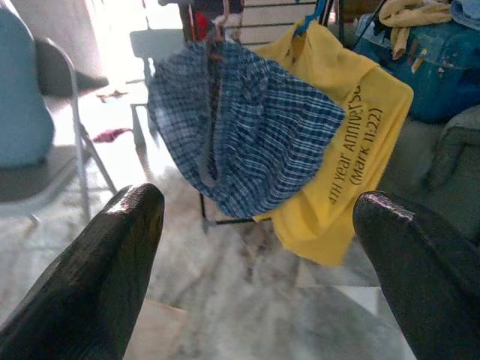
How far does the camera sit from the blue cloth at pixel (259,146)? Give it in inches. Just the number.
22.8
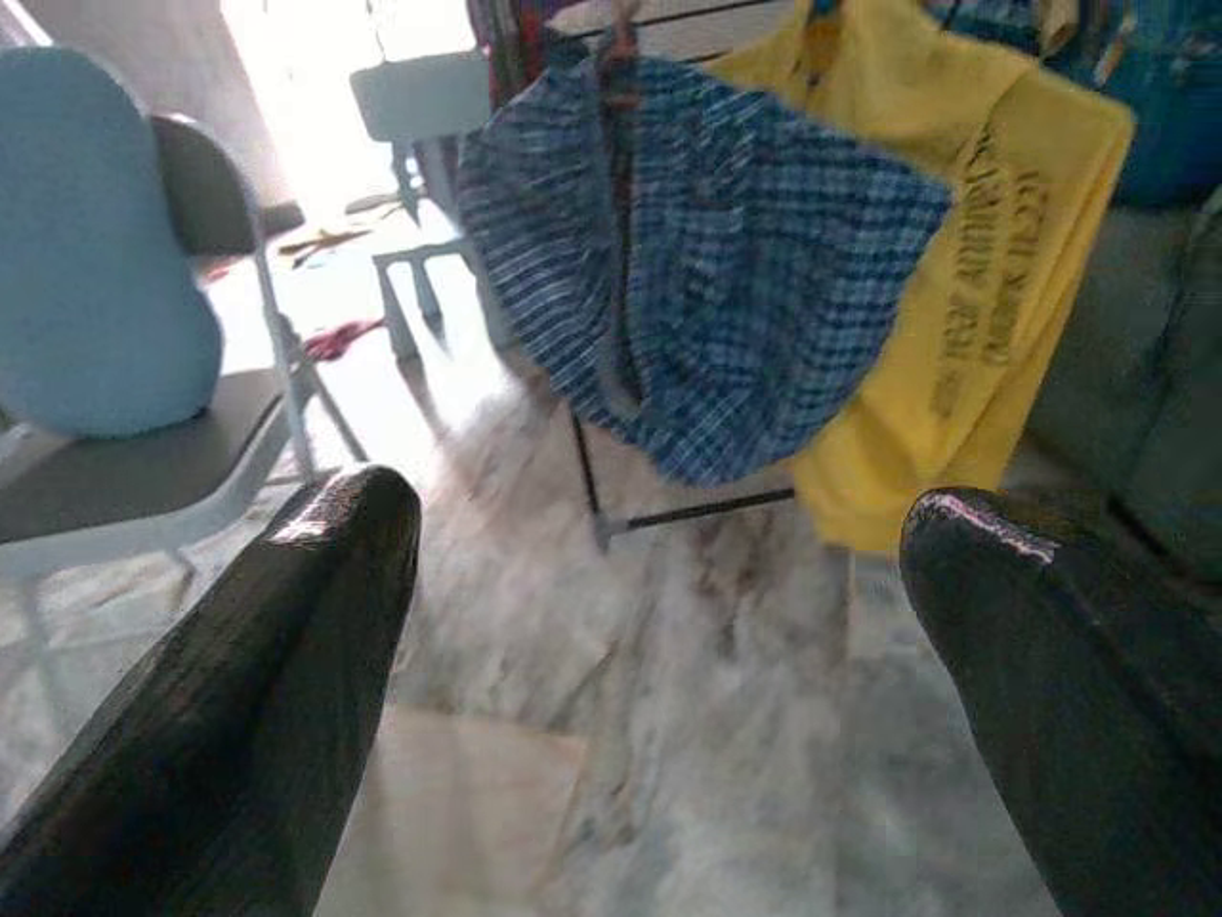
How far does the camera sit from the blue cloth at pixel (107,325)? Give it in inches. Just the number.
34.3
